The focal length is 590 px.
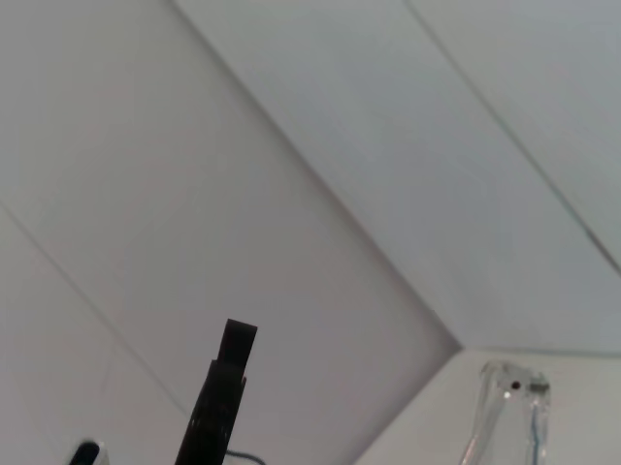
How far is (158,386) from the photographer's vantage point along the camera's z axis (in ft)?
2.480

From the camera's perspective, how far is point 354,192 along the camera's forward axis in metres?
0.791

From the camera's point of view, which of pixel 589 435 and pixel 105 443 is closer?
pixel 589 435

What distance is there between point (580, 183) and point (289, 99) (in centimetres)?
37.7

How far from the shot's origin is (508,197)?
58.1 centimetres

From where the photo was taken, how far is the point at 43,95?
72.8 cm

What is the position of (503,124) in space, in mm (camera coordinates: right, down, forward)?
(165, -97, 523)

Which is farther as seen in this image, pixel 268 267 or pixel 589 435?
pixel 268 267

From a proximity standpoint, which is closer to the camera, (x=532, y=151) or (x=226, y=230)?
(x=532, y=151)

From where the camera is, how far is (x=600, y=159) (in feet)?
1.566

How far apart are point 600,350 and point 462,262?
17.7 centimetres

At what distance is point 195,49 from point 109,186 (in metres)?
0.217

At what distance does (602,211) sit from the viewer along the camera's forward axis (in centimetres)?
51.3

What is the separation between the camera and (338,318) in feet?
2.761

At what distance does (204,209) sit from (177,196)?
0.039 m

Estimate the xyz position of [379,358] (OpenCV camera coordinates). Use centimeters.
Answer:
(9.2, 18.3, 86.1)

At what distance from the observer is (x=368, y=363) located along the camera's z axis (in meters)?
0.854

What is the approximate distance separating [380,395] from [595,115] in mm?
535

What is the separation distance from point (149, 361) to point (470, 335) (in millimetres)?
441

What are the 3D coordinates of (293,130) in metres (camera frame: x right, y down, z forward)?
(-0.032, -0.141, 0.793)

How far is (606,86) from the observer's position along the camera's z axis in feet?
1.410
